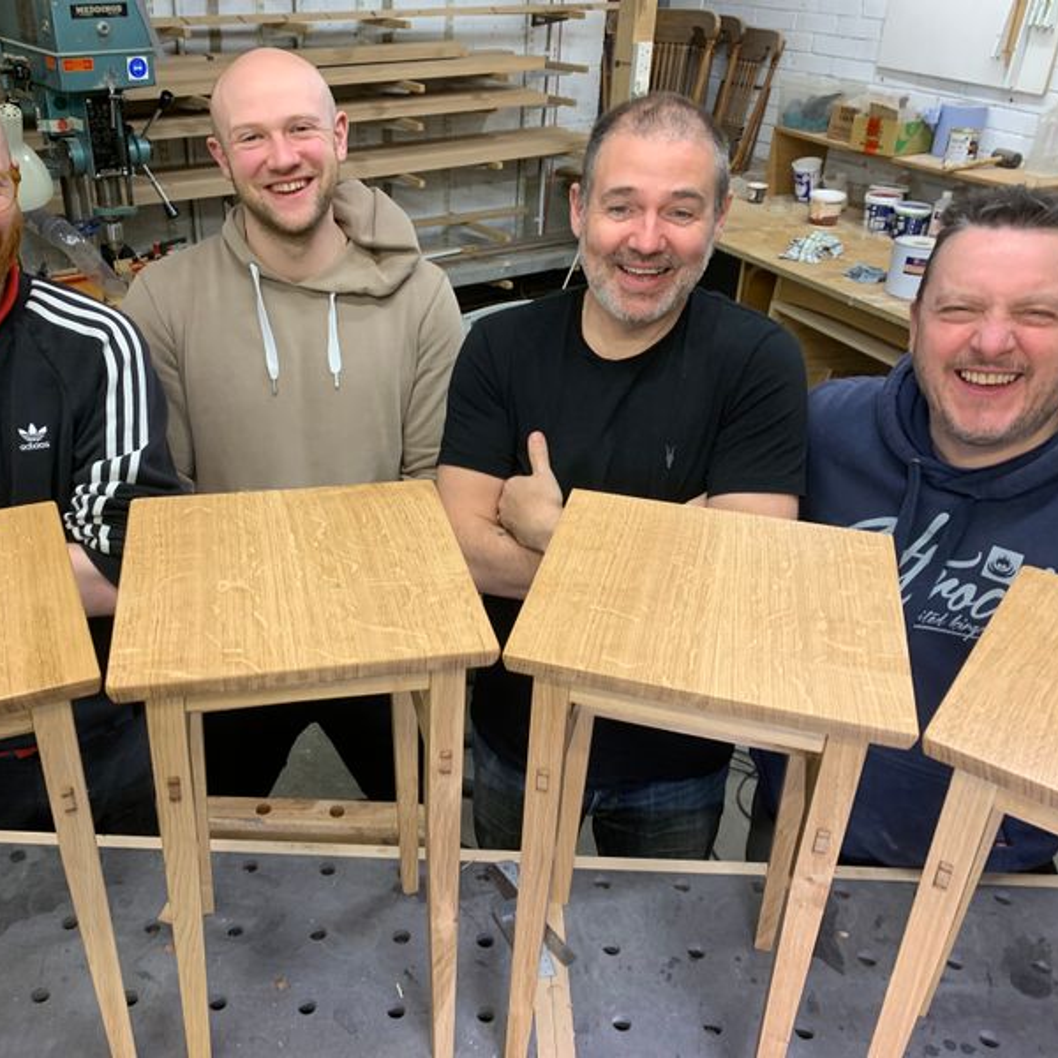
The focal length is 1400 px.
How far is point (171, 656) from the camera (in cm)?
116.6
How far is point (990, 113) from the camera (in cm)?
318.3
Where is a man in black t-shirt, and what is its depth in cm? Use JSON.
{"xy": [628, 438], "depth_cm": 151.4}
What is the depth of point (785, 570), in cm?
127.9
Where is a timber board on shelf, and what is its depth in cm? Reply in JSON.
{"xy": [388, 159], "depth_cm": 323.4}
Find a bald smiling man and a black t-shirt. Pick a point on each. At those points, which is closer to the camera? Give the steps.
Bald smiling man: pixel (298, 355), depth ≈ 175.9 cm
Black t-shirt: pixel (623, 448), depth ≈ 151.8 cm
Compare the depths: 151.8 < 175.9
Answer: black t-shirt
